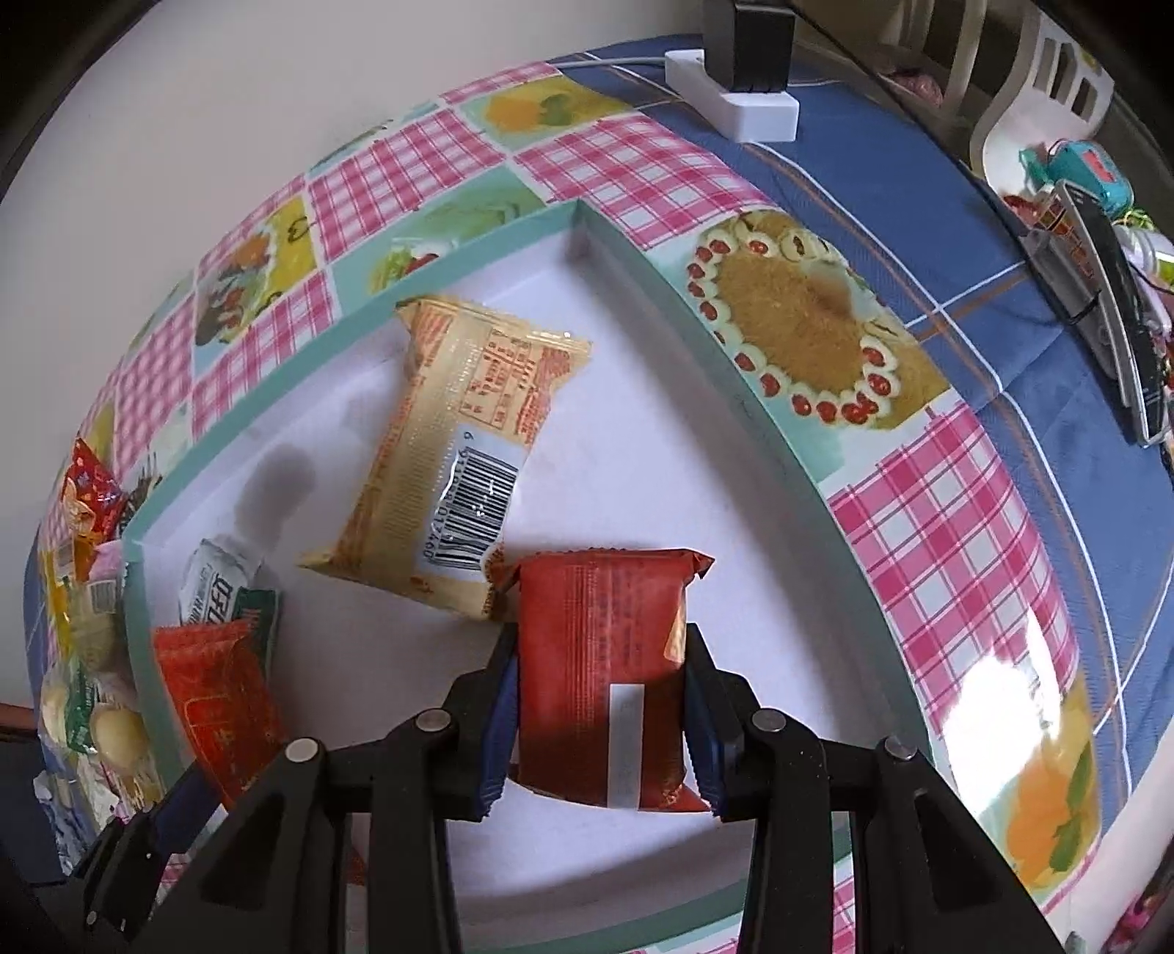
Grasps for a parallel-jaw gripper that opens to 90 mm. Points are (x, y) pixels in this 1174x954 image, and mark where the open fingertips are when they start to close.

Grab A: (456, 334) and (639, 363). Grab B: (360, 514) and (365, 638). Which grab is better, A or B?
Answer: B

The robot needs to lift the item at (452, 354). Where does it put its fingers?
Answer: [[401, 364], [619, 388]]

